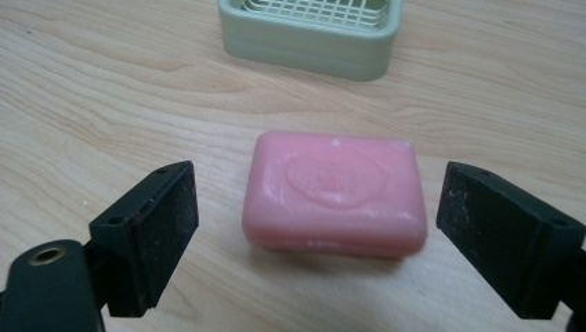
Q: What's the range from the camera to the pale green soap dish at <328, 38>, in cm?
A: About 18.9 cm
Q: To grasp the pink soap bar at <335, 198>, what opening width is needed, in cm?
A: About 7.4 cm
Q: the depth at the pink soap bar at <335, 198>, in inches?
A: About 4.9 in
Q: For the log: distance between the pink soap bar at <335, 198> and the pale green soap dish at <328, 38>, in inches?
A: About 4.5 in
